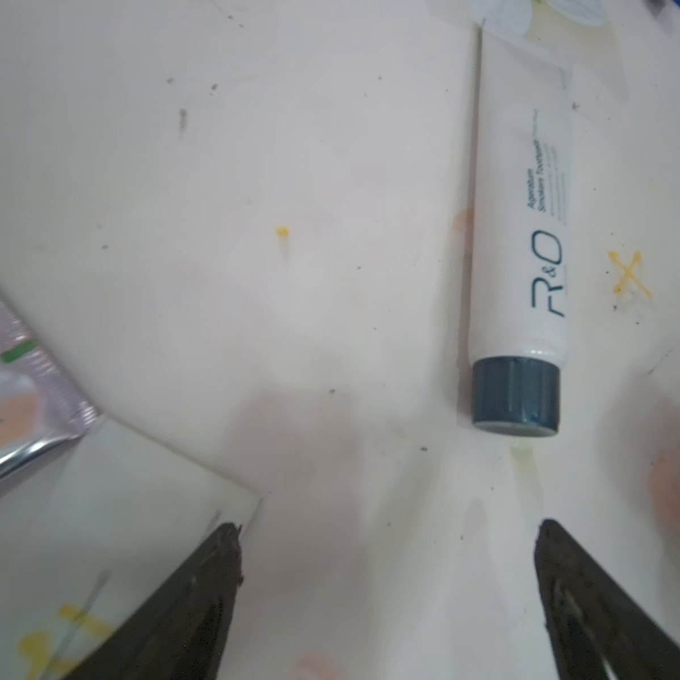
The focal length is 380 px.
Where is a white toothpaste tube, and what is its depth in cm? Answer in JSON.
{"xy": [519, 310], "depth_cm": 12.9}
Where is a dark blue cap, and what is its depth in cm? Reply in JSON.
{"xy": [515, 384], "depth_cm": 12.3}
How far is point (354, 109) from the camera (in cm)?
14.7
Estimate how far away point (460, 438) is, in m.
0.134
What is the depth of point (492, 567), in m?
0.126
